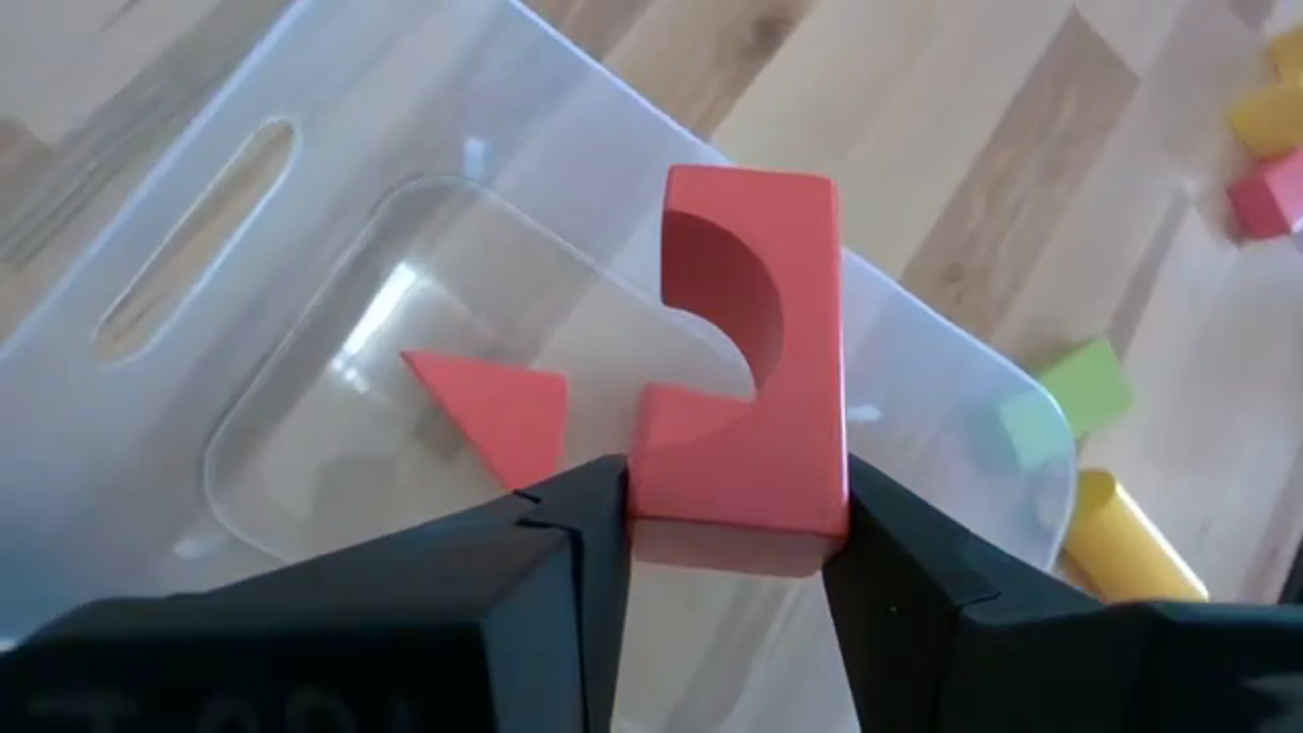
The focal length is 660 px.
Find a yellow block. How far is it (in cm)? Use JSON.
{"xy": [1128, 560], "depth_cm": 23.5}
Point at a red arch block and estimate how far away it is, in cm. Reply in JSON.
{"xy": [735, 461], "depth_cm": 8.6}
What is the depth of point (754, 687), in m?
0.212
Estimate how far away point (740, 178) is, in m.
0.107
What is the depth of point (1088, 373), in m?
0.250
